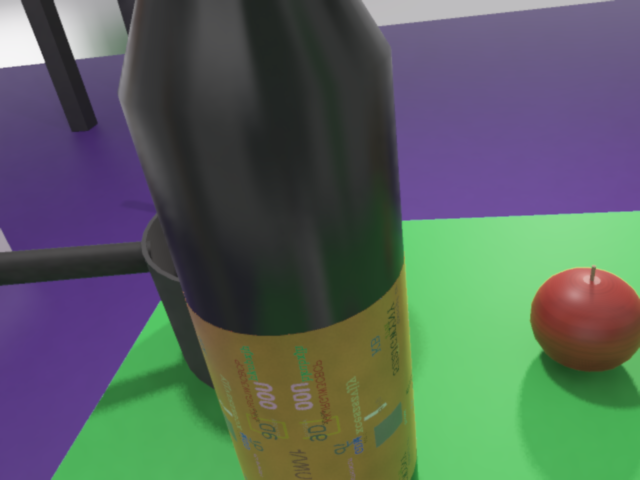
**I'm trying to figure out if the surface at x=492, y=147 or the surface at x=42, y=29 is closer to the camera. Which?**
The surface at x=492, y=147.

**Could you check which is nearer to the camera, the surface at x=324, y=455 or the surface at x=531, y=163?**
The surface at x=324, y=455.

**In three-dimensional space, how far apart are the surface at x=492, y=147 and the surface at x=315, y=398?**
Roughly 2174 mm.

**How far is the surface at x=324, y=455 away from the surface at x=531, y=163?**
Roughly 2029 mm.

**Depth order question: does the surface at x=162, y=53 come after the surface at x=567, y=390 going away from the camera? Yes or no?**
No.

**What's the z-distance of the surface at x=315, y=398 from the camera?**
Roughly 198 mm.

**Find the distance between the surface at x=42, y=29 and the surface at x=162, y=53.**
Roughly 3194 mm.

